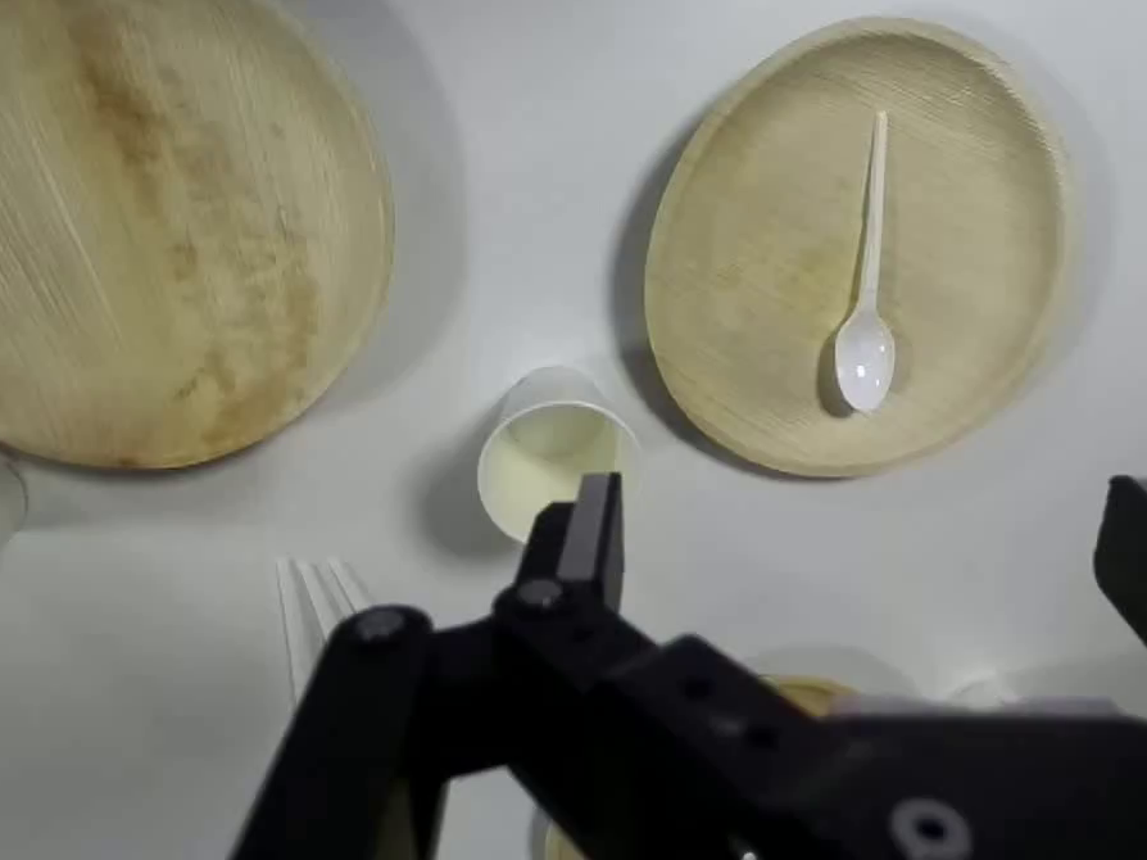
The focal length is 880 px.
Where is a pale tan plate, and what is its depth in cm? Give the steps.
Position in the image: (748, 258)
Edges: (858, 19), (858, 476)
Size in pixels = 476 - 19 = 457 px
Actual size ≈ 25.3 cm
Distance = focal length * actual size / size in pixels = 880 * 25.3 / 457 = 48.7 cm
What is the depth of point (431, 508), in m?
0.503
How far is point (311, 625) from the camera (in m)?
0.514
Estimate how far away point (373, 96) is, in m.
0.425
